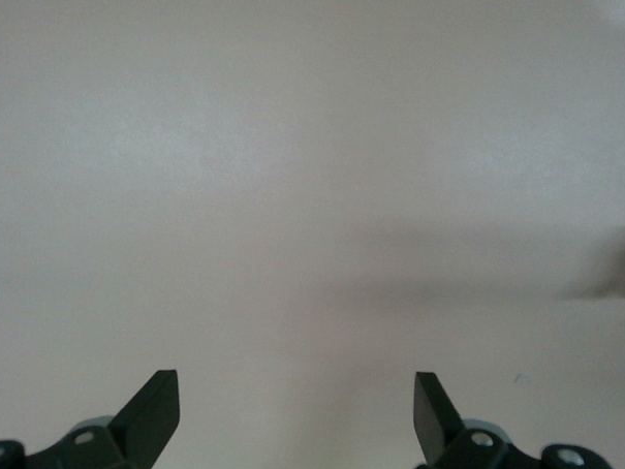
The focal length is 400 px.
The camera's distance to the surface at (376, 108) comes out to 23.9 inches.
The distance between the lens and the surface at (448, 185) is 24.6 inches.
From the viewpoint of this photo, the surface at (432, 169) is 24.4 inches away.
Along the camera's viewing axis, the surface at (396, 466) is 27.0 inches out.
The estimated depth of the surface at (577, 221) from the camera is 25.0 inches.
The surface at (34, 371) lies at roughly 25.7 inches from the camera.
In camera coordinates, the surface at (108, 167) has a depth of 24.1 inches.
